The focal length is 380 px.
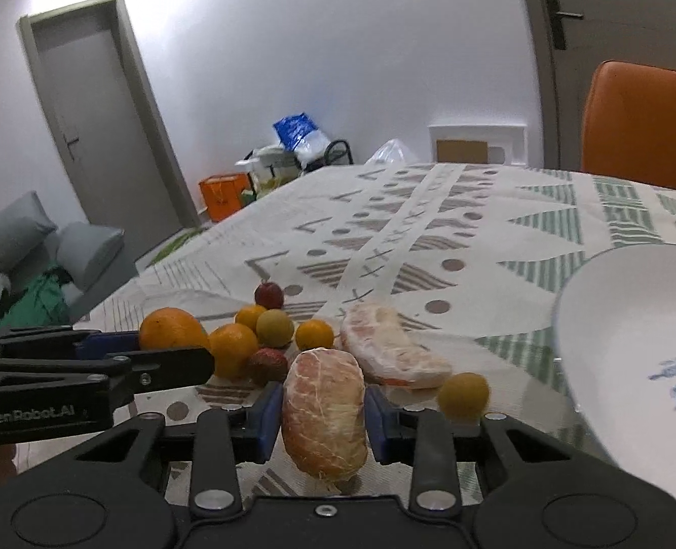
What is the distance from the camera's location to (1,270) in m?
1.504

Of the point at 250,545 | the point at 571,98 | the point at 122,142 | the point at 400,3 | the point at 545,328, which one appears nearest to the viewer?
the point at 250,545

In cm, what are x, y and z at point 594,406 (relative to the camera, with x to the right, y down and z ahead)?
(12.0, 5.9, 13.8)

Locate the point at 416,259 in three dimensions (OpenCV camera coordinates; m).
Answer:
(0.064, -0.013, 0.306)

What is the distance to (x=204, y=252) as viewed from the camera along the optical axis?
0.438 metres

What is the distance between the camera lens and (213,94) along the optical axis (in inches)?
88.74

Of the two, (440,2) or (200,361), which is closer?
(200,361)

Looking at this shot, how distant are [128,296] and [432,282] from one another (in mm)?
334

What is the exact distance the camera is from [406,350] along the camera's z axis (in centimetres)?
21.3

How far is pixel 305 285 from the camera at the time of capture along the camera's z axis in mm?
325

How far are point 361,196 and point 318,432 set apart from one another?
1.294 feet

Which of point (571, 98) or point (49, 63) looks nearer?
point (571, 98)

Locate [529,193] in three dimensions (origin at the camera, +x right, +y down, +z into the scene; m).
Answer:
(0.213, -0.093, 0.379)

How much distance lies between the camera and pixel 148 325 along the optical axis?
0.178m

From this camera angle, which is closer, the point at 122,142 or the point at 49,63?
the point at 49,63

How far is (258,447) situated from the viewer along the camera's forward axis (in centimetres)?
8.7

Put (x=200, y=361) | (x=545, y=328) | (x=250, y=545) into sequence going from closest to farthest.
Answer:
(x=250, y=545) < (x=200, y=361) < (x=545, y=328)

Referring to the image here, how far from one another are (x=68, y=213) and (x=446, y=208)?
2.479 meters

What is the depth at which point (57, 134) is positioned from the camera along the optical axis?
6.052ft

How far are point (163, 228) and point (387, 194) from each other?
8.778 ft

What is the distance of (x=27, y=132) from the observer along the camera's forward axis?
1.639 meters

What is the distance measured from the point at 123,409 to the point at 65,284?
5.694 feet

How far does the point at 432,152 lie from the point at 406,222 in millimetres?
1466
